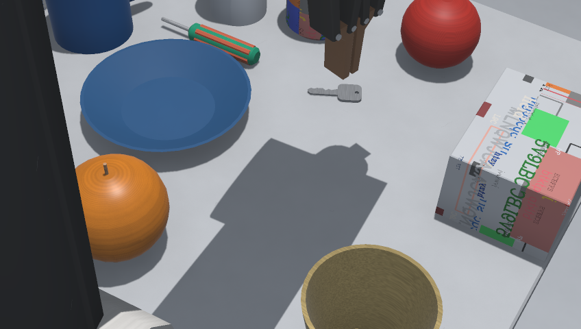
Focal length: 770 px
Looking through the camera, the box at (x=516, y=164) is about 578 mm away.
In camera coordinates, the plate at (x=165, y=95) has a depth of 717 mm.
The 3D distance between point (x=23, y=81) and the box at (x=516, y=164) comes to 444 mm.
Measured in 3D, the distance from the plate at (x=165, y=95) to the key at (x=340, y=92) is 165 mm.
